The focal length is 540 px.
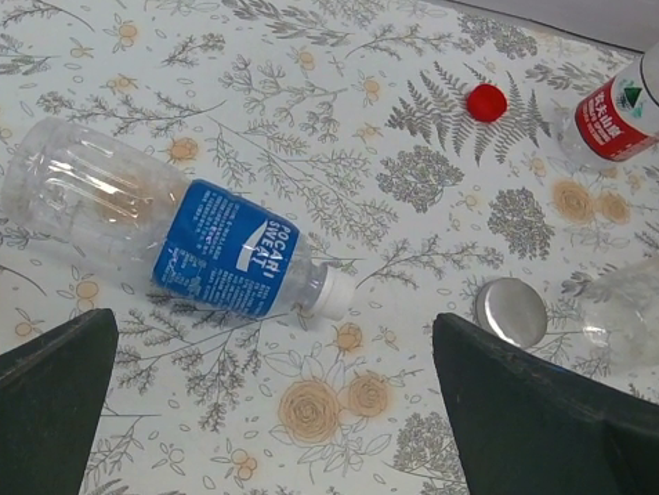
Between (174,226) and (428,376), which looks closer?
(174,226)

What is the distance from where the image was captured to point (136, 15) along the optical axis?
40.3cm

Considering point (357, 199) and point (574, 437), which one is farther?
point (357, 199)

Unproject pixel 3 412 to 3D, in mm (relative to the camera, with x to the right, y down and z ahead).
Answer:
(-55, 28, 86)

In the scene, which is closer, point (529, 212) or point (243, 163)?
point (243, 163)

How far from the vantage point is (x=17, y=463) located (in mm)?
91

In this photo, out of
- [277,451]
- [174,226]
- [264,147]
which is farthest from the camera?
[264,147]

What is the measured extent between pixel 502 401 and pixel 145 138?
0.324m

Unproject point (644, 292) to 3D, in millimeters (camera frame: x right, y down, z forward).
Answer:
(233, 34, 423)

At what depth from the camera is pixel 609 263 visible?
0.459 metres

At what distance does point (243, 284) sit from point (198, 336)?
0.059 metres

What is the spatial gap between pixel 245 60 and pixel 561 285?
0.301m

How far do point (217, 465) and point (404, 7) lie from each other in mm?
409

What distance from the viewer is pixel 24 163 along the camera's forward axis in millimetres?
332

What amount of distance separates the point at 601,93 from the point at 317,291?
0.294 metres

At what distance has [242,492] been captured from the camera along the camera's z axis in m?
0.308

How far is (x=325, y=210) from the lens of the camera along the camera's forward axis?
1.289 feet

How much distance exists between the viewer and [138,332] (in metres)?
0.321

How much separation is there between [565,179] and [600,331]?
0.429 feet

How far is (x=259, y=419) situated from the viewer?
326 mm

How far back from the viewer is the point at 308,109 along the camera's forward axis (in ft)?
1.380

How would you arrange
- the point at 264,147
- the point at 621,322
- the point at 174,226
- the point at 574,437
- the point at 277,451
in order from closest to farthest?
the point at 574,437
the point at 174,226
the point at 277,451
the point at 264,147
the point at 621,322

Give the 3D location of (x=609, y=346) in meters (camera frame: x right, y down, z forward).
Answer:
(0.212, 0.075, 0.428)
